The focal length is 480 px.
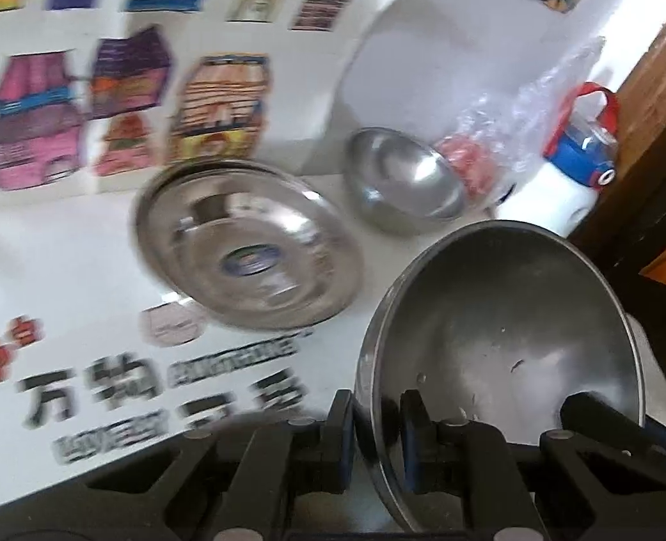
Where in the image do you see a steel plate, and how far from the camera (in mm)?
[253,243], 365 mm

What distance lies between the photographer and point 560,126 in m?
0.435

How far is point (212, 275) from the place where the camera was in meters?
0.330

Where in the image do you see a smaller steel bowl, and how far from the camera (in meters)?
(406, 180), 0.466 meters

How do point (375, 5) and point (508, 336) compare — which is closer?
point (508, 336)

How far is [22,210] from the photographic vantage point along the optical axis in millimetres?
308

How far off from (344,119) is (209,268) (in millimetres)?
199

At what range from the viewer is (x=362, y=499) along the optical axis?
0.261 m

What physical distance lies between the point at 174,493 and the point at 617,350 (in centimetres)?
18.2

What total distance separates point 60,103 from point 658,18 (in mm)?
626

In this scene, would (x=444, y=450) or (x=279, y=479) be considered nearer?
(x=279, y=479)

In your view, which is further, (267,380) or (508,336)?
(267,380)

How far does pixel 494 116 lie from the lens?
17.50 inches

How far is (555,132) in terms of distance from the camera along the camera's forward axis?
0.438 metres

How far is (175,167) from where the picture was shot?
1.170ft

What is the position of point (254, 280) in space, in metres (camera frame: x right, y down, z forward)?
(-0.057, 0.007, 0.342)

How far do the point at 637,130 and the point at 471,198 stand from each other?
0.244 meters

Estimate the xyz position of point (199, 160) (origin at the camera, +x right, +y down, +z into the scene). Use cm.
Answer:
(-10.9, -8.9, 37.2)

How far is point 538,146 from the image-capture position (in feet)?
1.426
